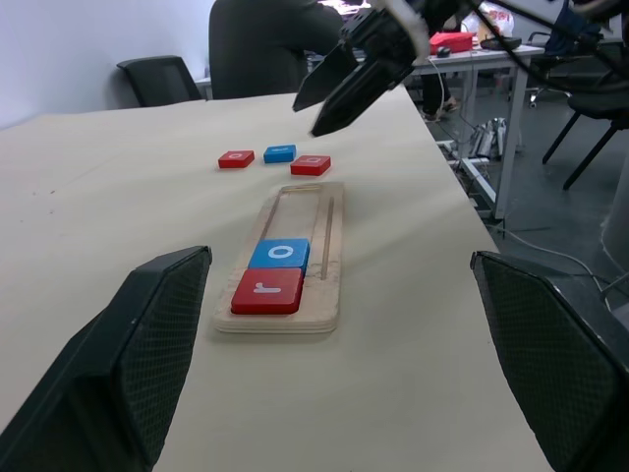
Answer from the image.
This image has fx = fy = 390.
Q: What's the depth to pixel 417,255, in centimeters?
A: 23.0
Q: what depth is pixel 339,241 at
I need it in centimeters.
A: 24.0
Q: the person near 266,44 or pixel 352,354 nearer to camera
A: pixel 352,354
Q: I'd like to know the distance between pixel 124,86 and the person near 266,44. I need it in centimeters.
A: 48.4
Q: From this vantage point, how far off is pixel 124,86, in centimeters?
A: 110.3
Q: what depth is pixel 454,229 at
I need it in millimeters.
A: 253
